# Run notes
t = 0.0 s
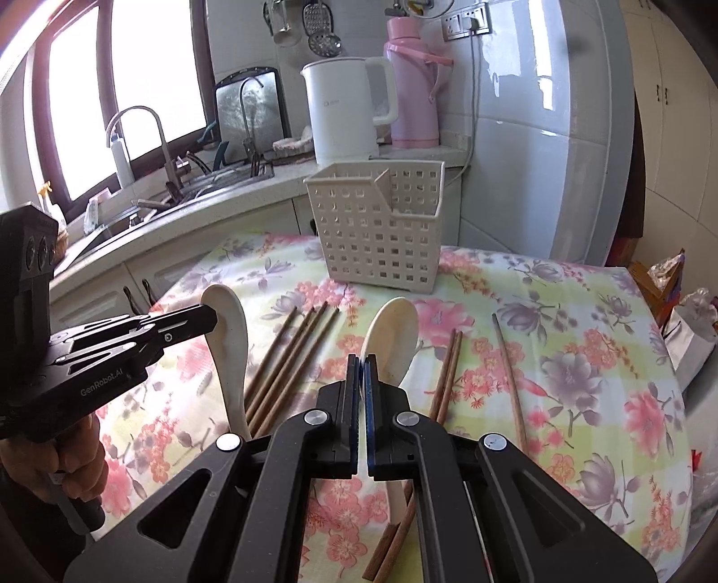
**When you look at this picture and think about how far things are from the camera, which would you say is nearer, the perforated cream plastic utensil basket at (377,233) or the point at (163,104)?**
the perforated cream plastic utensil basket at (377,233)

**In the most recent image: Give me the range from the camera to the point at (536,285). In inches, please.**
13.0 inches

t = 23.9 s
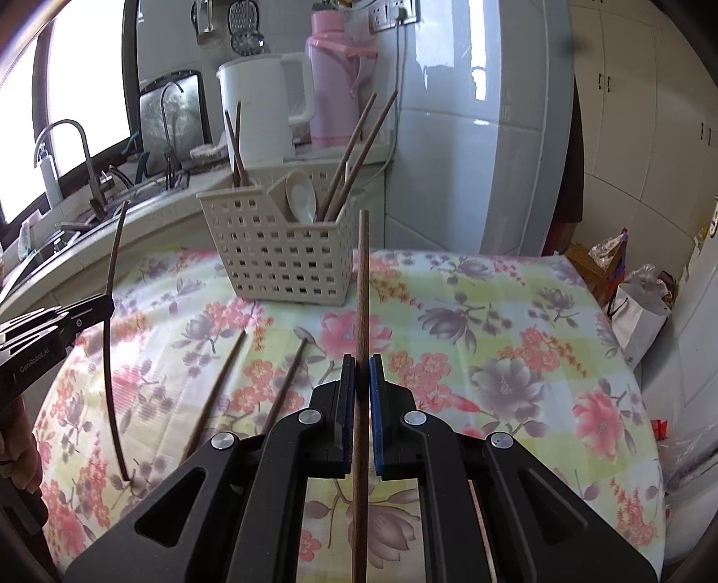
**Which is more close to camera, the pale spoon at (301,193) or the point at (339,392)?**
the point at (339,392)

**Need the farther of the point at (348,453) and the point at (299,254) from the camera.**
the point at (299,254)

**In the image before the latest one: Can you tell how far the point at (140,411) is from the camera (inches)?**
9.3 inches

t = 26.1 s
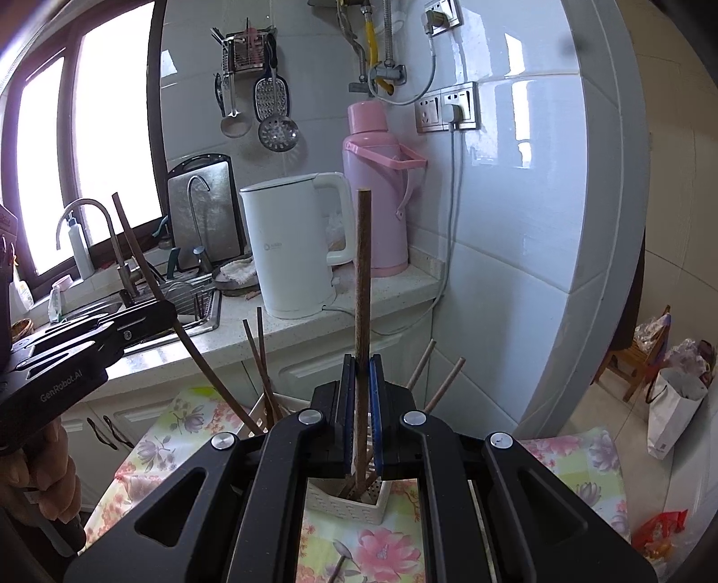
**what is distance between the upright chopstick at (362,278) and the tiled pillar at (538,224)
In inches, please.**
14.1 inches

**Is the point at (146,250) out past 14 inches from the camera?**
yes

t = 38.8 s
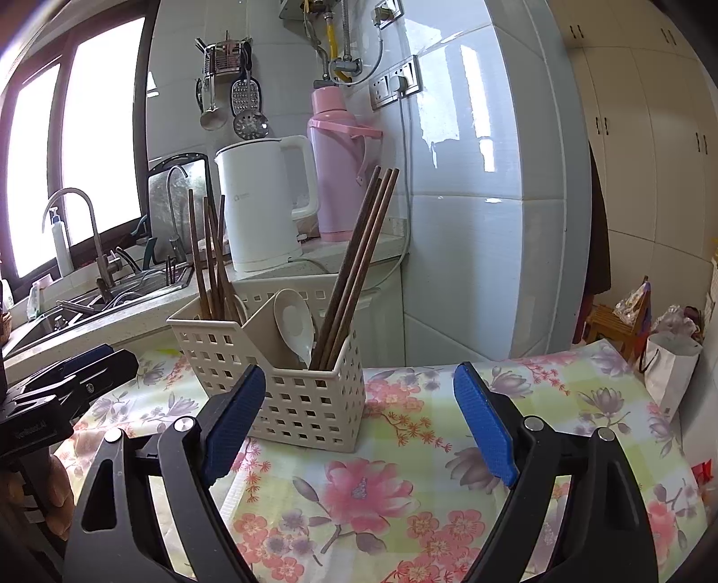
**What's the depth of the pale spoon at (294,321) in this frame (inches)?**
10.0 inches

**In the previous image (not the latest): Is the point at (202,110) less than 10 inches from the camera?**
no

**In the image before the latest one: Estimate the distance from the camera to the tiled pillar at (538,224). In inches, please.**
13.2 inches

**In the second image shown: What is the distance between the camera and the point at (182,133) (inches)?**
27.0 inches

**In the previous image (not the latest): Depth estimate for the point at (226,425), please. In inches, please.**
15.9 inches

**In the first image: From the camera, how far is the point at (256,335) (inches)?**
12.7 inches

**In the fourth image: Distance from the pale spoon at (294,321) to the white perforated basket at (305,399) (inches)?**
3.1 inches

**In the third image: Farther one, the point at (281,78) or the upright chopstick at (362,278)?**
the point at (281,78)

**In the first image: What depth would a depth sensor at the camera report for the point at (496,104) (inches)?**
17.7 inches

